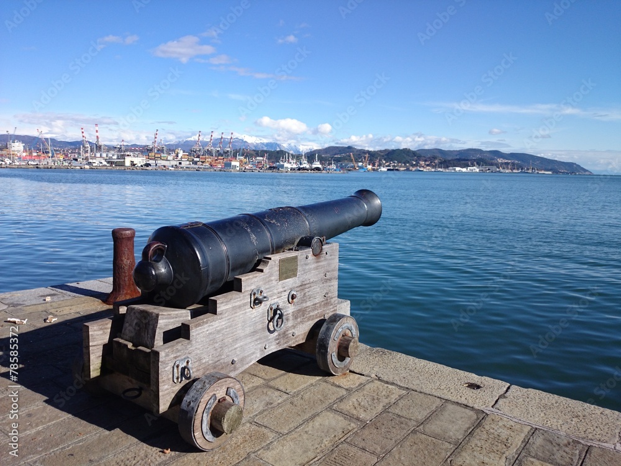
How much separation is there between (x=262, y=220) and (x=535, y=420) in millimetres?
2426

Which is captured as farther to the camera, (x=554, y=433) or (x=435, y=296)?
(x=435, y=296)

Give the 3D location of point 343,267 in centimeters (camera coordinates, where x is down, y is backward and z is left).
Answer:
(85, -1258, -82)

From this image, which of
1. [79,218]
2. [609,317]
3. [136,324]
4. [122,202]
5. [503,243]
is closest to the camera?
[136,324]

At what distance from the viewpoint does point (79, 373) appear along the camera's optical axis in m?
3.54

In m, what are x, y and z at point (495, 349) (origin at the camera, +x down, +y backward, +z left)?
(1.65, -7.23, -2.63)

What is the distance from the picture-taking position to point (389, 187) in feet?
243

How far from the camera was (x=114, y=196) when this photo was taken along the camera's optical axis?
1478 inches

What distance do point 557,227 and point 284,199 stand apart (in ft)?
77.3

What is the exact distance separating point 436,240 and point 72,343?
15.3 meters

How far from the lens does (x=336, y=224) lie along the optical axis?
4.75 m

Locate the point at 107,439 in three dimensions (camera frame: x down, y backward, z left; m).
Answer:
(1.25, -3.09, 1.24)

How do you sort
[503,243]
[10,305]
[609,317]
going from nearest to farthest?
[10,305] → [609,317] → [503,243]

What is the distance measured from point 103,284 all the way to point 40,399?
3611mm

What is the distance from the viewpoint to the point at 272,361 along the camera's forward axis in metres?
4.44

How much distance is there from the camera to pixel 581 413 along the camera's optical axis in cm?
372

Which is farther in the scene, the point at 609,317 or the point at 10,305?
the point at 609,317

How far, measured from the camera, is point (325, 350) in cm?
400

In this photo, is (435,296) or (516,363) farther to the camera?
(435,296)

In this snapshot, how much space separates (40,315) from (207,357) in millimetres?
3214

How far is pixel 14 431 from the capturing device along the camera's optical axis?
3.13 metres

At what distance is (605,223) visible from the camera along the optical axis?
26.7 m

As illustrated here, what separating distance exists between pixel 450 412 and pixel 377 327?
14.8ft
